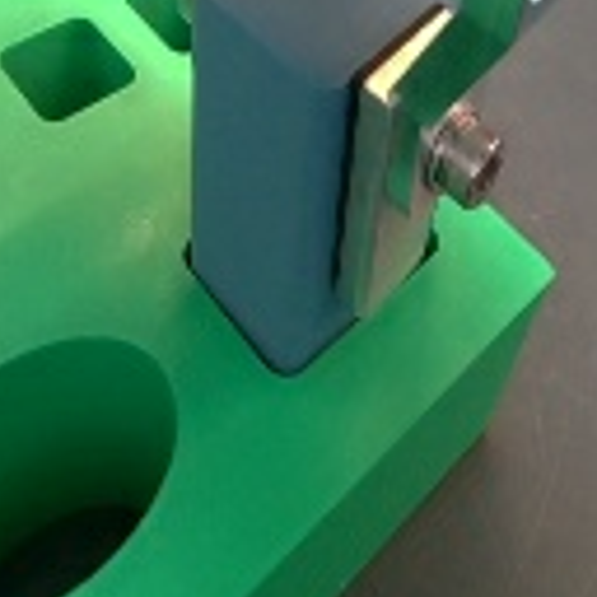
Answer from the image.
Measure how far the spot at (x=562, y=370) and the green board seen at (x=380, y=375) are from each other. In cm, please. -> 9.8 centimetres
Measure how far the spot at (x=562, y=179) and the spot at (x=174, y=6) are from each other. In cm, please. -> 14.7 centimetres
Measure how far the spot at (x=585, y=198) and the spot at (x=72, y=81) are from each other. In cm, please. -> 18.0 centimetres
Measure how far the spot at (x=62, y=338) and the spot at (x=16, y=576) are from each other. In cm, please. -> 5.3 centimetres
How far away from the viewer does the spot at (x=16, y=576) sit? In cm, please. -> 16.8 centimetres
